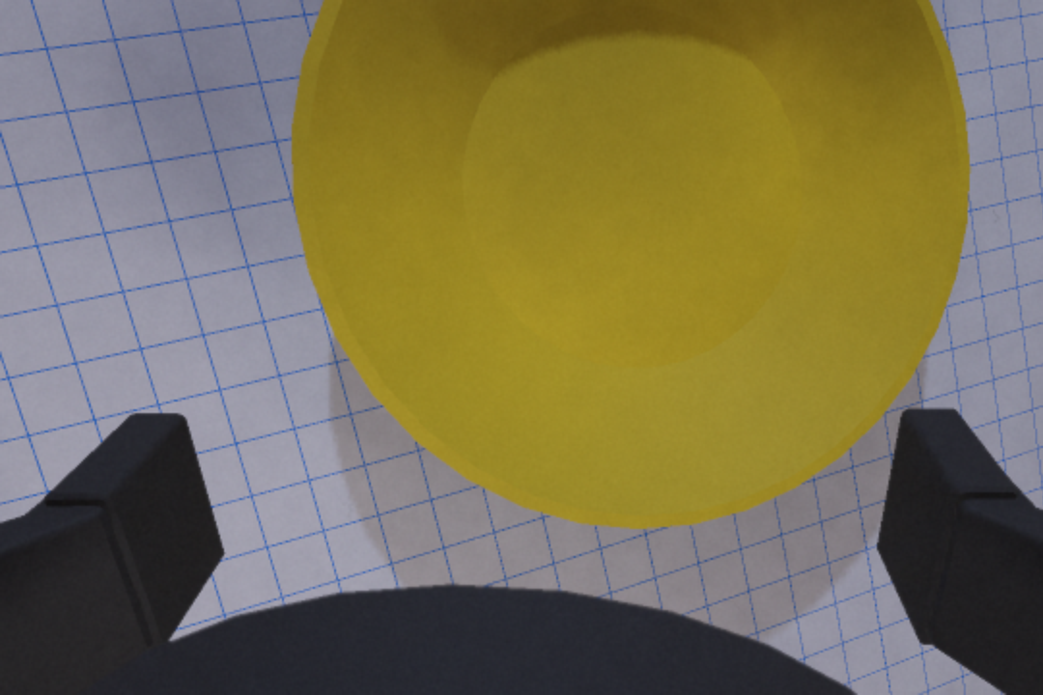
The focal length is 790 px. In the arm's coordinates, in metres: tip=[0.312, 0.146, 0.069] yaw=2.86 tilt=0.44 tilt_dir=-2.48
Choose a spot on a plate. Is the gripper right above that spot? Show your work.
Plate: at (632, 234)
Where the gripper would land: (499, 416)
Offset right in the image ≈ 0.034 m
Offset up in the image ≈ 0.039 m
Image right, in the arm's axes = (cos(yaw), sin(yaw)) = (cos(2.86), sin(2.86)) = (-0.961, 0.278)
Image up, in the arm's axes = (-sin(yaw), cos(yaw)) = (-0.278, -0.961)
Move = offset right * image right + offset up * image up = 0.034 * (-0.961, 0.278) + 0.039 * (-0.278, -0.961) = (-0.044, -0.028) m
Goal = tip + move = (0.312, 0.146) + (-0.044, -0.028) = (0.268, 0.118) m
Length of the move = sqrt((-0.044)^2 + (-0.028)^2) = 0.052 m
Lined up (within 0.02 m)? 0.052 >= 0.02, so no
